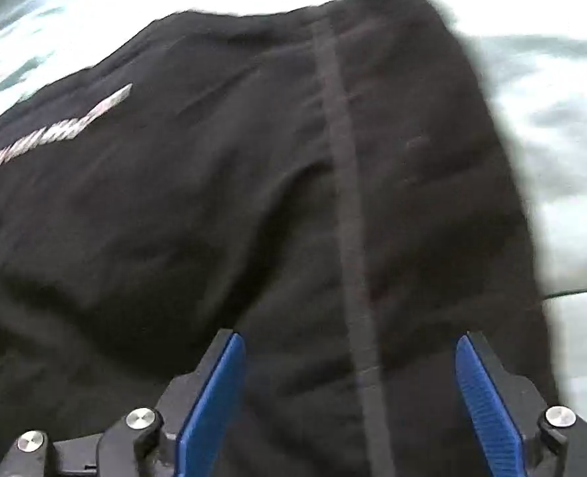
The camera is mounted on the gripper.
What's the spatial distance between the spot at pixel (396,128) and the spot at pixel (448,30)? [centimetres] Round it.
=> About 7 centimetres
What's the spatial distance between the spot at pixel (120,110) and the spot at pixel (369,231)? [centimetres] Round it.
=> About 16 centimetres
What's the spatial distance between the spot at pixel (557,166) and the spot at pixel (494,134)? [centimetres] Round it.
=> About 6 centimetres
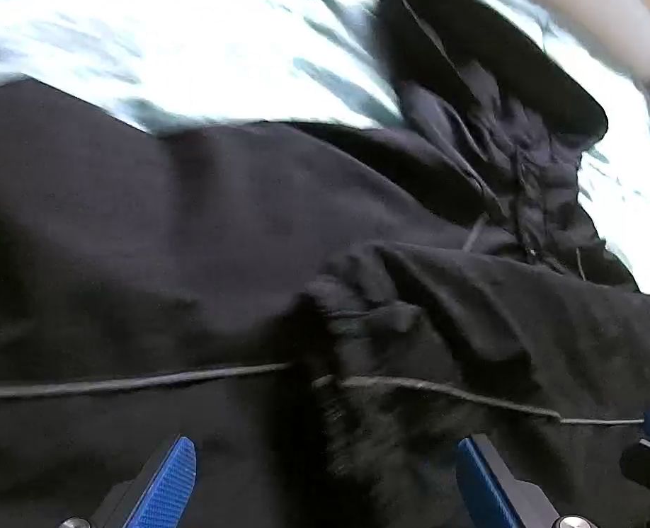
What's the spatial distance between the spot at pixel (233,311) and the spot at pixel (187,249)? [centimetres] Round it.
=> About 3 centimetres
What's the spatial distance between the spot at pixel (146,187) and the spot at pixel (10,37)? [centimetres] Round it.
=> About 14 centimetres
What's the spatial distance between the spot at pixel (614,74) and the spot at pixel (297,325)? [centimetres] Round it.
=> About 79 centimetres
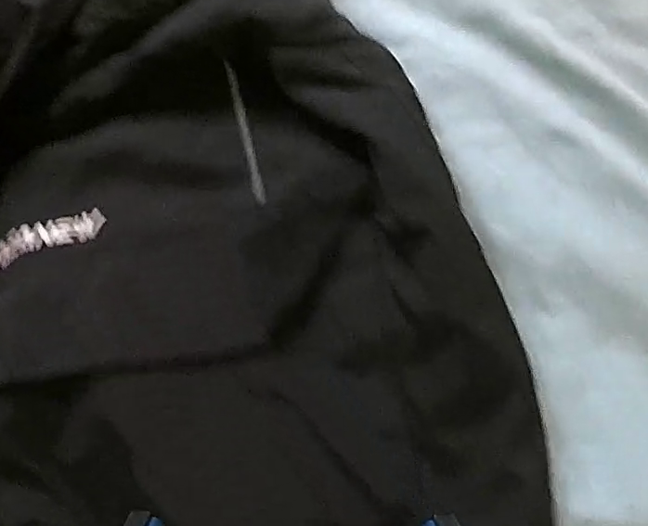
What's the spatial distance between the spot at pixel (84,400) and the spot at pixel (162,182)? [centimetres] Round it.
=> About 10 centimetres
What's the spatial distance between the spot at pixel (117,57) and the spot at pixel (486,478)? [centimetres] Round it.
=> About 25 centimetres
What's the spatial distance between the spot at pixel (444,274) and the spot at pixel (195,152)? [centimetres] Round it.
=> About 12 centimetres
